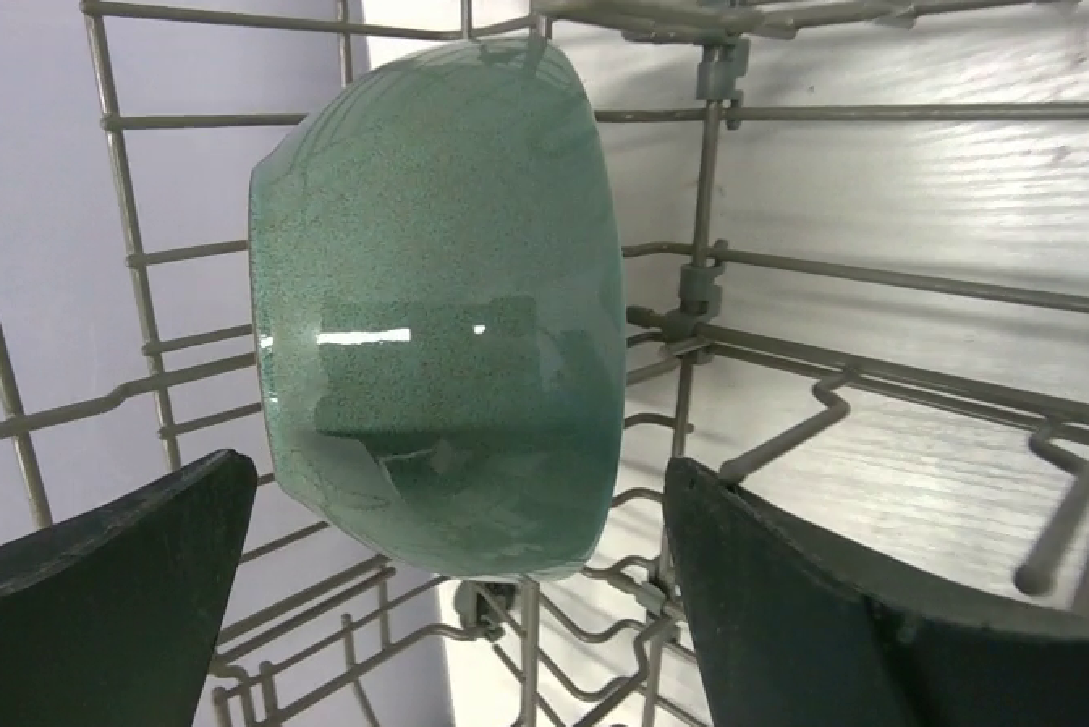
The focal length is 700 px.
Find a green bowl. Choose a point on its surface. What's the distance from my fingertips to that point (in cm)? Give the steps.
Where the fingertips would meet: at (454, 470), depth ~ 14.9 cm
Green bowl: at (444, 318), depth ~ 12.9 cm
Ahead = object depth - fingertip depth = 12.9 - 14.9 = -2.0 cm
Right of the fingertips ~ -0.1 cm
Down from the fingertips ~ -3.0 cm
Distance = sqrt(ahead**2 + right**2 + down**2) = sqrt((-2.0)**2 + (-0.1)**2 + (-3.0)**2) = 3.6 cm
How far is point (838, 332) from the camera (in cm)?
20.5
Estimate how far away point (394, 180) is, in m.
0.13
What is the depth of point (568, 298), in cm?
13.0
